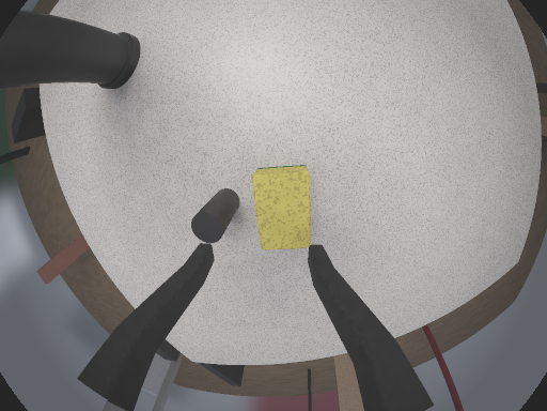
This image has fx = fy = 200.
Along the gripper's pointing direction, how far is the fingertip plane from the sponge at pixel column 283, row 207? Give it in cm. approx. 9.2 centimetres
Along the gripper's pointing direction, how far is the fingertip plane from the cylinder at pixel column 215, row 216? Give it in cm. approx. 6.0 centimetres
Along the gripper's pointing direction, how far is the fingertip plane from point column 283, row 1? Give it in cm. approx. 12.1 centimetres
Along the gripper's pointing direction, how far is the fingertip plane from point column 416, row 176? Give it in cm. approx. 11.9 centimetres
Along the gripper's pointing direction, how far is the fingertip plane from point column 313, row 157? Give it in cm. approx. 12.7 centimetres
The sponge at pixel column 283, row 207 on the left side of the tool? no
